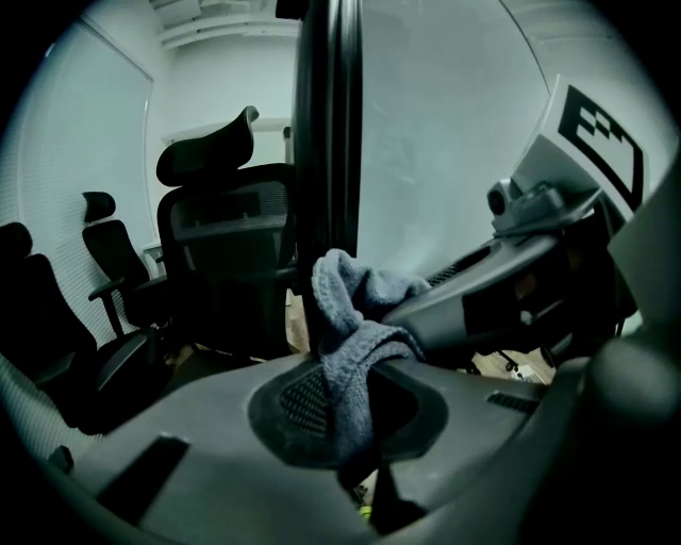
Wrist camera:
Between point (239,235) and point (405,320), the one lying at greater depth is point (239,235).
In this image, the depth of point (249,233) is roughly 32.5 cm.
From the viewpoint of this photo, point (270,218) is 31.6 cm away.
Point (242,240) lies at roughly 32.9 cm from the camera.
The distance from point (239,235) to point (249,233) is 2.7 cm.
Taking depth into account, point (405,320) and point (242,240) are 37.4 cm apart.
